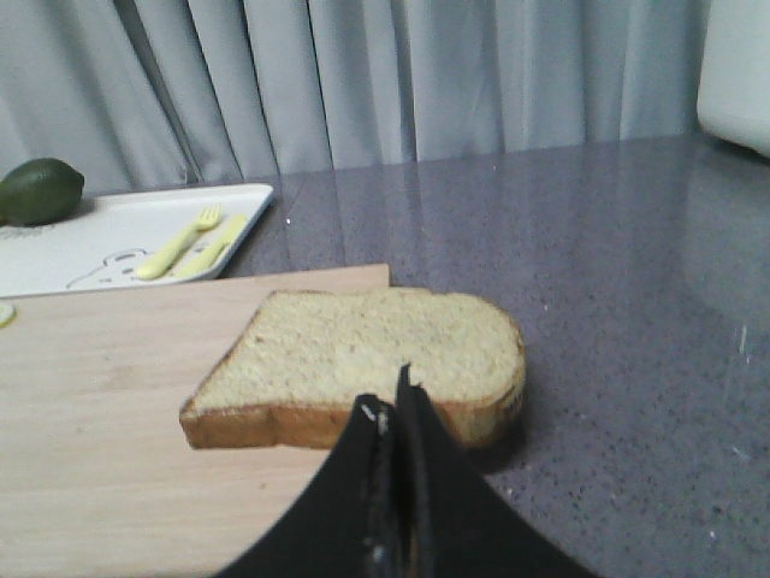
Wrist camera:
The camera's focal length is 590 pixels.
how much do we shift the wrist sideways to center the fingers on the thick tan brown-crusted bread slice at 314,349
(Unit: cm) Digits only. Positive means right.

-3.6

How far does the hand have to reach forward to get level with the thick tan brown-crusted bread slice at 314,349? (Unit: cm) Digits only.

15.3

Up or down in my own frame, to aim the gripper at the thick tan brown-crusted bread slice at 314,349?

down

